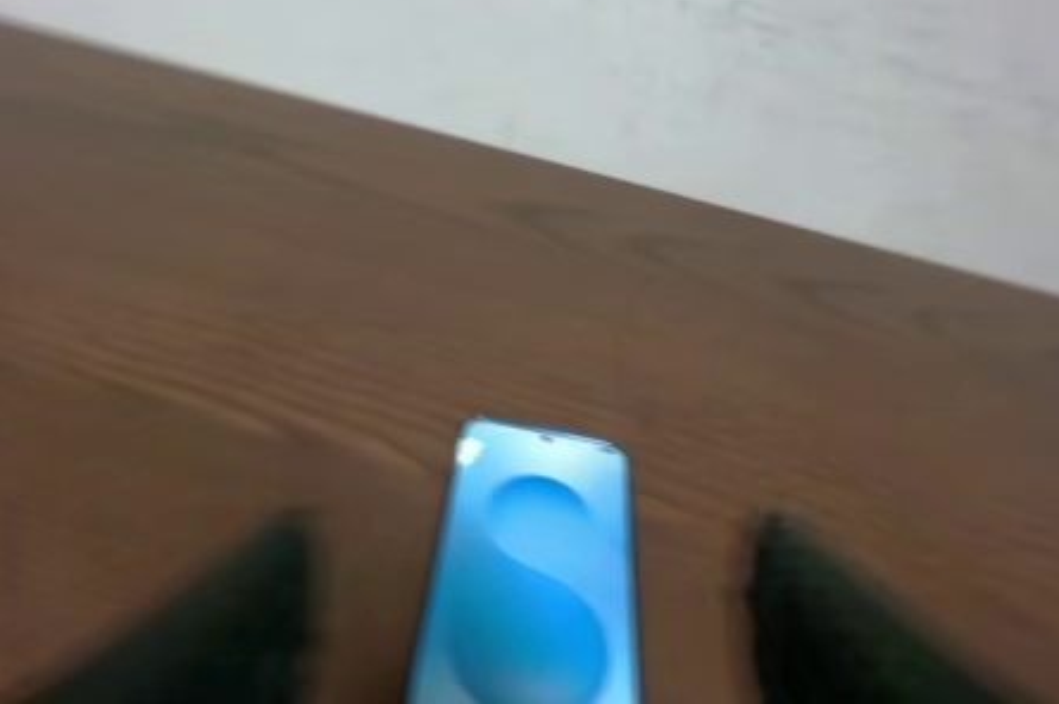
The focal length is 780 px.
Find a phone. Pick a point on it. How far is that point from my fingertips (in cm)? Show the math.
Where the fingertips would meet: at (529, 550), depth: about 9.5 cm
Phone: at (527, 629), depth: about 26.2 cm
Forward = object depth - fingertip depth = 26.2 - 9.5 = 16.7 cm
Right of the fingertips: about -0.2 cm
Down from the fingertips: about 8.6 cm
Distance = sqrt(forward^2 + right^2 + down^2) = sqrt(16.7^2 + (-0.2)^2 + 8.6^2) = 18.8 cm
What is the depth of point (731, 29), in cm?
54.5
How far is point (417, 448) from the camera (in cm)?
32.8
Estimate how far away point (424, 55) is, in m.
0.577
